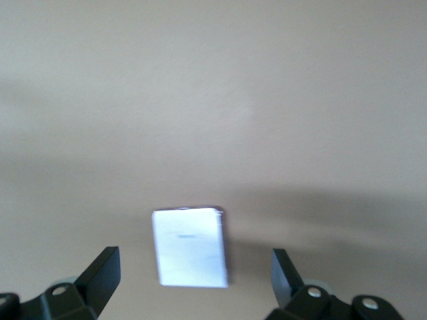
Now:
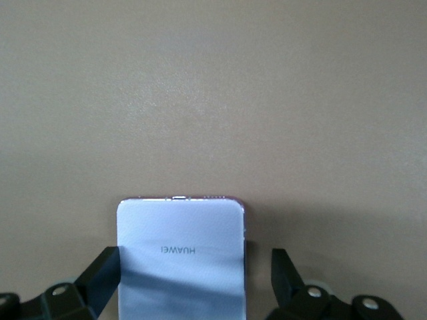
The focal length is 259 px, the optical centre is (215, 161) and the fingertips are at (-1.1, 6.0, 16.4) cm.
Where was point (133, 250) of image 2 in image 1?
[162, 237]
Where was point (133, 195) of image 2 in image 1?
[159, 207]
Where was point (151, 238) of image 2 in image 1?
[171, 230]
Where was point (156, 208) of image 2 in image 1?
[174, 216]
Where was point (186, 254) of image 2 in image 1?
[190, 239]
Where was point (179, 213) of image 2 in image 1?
[184, 216]
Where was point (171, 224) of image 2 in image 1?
[181, 224]
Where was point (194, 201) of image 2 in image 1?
[191, 210]
